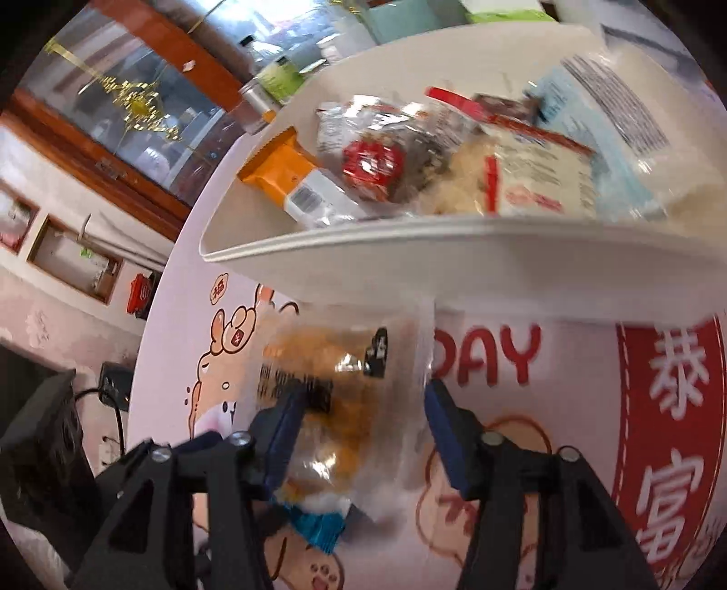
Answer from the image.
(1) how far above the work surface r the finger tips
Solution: 29mm
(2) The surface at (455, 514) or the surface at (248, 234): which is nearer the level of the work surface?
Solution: the surface at (455, 514)
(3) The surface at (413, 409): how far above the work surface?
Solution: 27mm
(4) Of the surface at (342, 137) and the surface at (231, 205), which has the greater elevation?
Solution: the surface at (231, 205)
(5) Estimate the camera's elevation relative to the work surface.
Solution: 147mm
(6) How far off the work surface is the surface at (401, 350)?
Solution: 35mm
